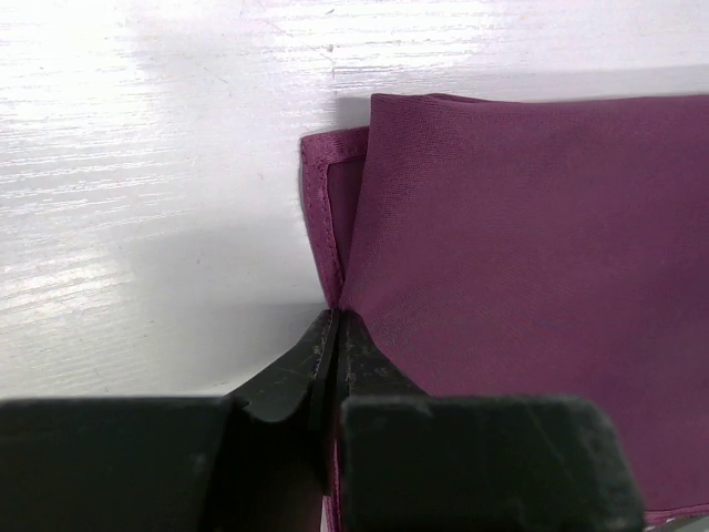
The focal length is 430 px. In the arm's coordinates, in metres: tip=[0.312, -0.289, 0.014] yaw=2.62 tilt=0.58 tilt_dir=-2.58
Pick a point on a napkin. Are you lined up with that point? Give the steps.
Napkin: at (521, 277)
Spot straight below the gripper: (340, 319)
Offset right in the image ≈ 0.073 m
Offset up in the image ≈ 0.006 m
Image right, in the arm's axes = (cos(yaw), sin(yaw)) = (cos(2.62), sin(2.62)) = (-0.867, 0.498)
Image up, in the arm's axes = (-sin(yaw), cos(yaw)) = (-0.498, -0.867)
Move = offset right · image right + offset up · image up = 0.073 · (-0.867, 0.498) + 0.006 · (-0.498, -0.867) = (-0.066, 0.031) m
Target = tip + move = (0.312, -0.289) + (-0.066, 0.031) = (0.246, -0.258) m
Distance to move = √((-0.066)² + 0.031²) = 0.073 m
Lined up (within 0.02 m)? 0.073 ≥ 0.02, so no
